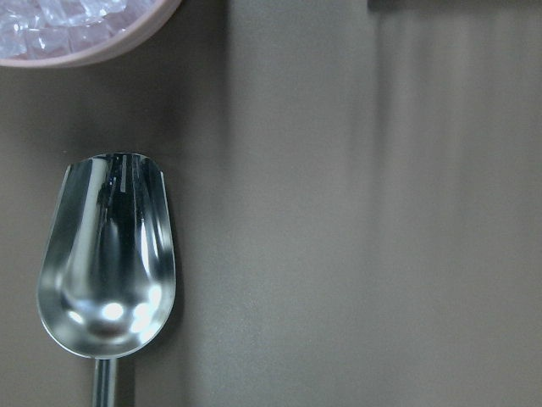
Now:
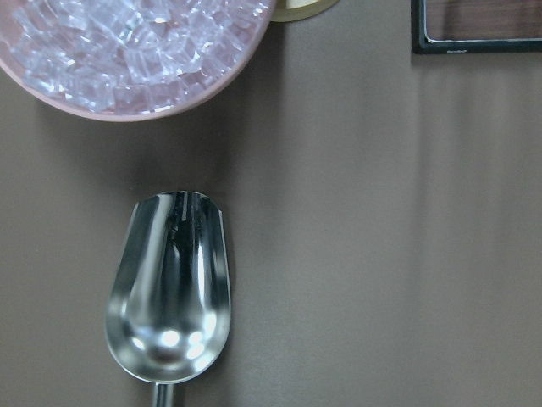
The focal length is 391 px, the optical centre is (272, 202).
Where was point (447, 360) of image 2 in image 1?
[408, 323]
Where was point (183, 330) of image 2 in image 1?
[127, 302]
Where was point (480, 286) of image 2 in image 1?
[441, 245]
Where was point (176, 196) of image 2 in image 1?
[113, 158]
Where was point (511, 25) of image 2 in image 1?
out of view
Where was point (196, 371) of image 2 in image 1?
[141, 344]
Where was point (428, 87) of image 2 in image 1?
[385, 34]
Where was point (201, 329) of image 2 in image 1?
[146, 300]
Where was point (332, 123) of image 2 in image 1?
[283, 74]
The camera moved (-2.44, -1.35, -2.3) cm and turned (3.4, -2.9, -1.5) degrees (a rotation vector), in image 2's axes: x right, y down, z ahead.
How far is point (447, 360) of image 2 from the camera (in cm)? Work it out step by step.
Match in image 1: (408, 323)
Lens distortion: small
Without the rotation = (408, 323) rotated by (-3.4, 2.9, 1.5) degrees = (430, 356)
Disparity in x = 430 - 447 = -17 px
Pixels from centre = 430 - 272 = 158 px
Depth = (focal length · move right - pixels from centre · move ahead) / disparity = (391 · (-2.44) - 158 · (-2.3)) / (-17) = (-954.04 - (-363.4)) / (-17) = -590.64 / (-17) = 34.7 cm
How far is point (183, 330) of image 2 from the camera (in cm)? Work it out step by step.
Match in image 1: (127, 302)
Lens distortion: small
Without the rotation = (127, 302) rotated by (-3.4, 2.9, 1.5) degrees = (144, 322)
Disparity in x = 144 - 183 = -39 px
Pixels from centre = 144 - 272 = -128 px
Depth = (focal length · move right - pixels from centre · move ahead) / disparity = (391 · (-2.44) - (-128) · (-2.3)) / (-39) = (-954.04 - 294.4) / (-39) = -1248.44 / (-39) = 32.0 cm
